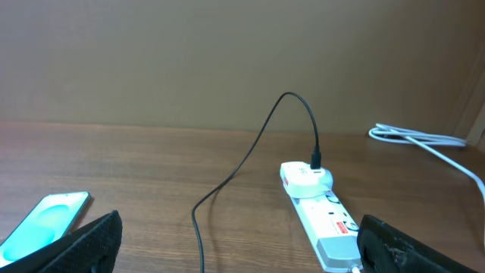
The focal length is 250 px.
Give the lateral move that would center the gripper on the strip at column 326, row 214. In inches, please.
Answer:
Roughly 4.6 in right for the strip at column 326, row 214.
Compute the distance along the gripper's forward axis from the finger tips to the strip at column 326, row 214. In inches, please.
Answer:
7.4 in in the pointing direction.
